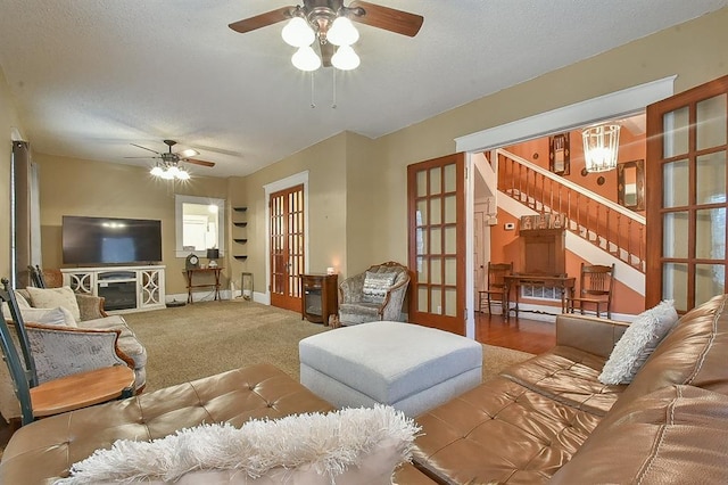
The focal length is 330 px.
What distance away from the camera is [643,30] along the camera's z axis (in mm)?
2490

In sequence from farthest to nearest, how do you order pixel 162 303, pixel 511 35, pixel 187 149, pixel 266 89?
pixel 162 303 → pixel 187 149 → pixel 266 89 → pixel 511 35

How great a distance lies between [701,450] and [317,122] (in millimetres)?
4422

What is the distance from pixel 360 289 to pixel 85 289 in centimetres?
473

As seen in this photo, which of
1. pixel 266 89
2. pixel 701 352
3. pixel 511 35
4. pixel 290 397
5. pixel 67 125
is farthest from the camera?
pixel 67 125

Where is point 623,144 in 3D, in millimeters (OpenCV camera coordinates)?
(4571, -1730, 5750)

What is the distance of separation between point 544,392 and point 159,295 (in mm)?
6672

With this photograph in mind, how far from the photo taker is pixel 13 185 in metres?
3.52

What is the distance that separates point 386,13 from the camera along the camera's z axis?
1.84 metres

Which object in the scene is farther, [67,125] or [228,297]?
[228,297]

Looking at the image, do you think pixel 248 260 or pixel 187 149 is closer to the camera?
pixel 187 149

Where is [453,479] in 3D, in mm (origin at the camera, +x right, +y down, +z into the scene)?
(262, 696, 959)

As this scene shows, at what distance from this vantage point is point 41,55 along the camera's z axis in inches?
107

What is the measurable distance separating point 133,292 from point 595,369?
686 centimetres

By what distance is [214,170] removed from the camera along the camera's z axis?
6.68 m

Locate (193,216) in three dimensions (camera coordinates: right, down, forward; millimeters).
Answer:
(-3724, -561, 7160)

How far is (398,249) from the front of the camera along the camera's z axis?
4578 millimetres

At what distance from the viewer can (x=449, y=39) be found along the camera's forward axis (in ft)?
8.41

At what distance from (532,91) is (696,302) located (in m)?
2.21

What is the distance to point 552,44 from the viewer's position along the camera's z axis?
2646mm

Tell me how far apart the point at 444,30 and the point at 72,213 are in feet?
21.8

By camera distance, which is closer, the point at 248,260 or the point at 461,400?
the point at 461,400

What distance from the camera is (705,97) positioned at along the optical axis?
2.13 meters
